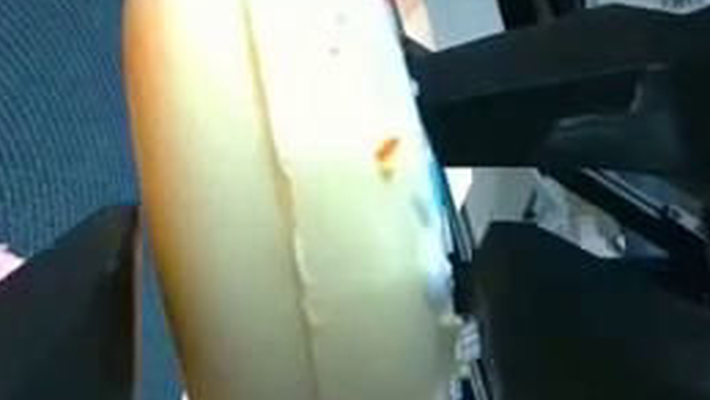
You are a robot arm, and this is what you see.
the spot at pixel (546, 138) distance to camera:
118 mm
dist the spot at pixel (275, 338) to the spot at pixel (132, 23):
38 mm
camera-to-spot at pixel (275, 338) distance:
90 mm
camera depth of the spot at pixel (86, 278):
81 mm
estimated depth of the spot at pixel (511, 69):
125 mm
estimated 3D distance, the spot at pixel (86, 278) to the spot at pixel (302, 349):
23 mm
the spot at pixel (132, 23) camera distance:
96 mm
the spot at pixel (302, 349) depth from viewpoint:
90 mm
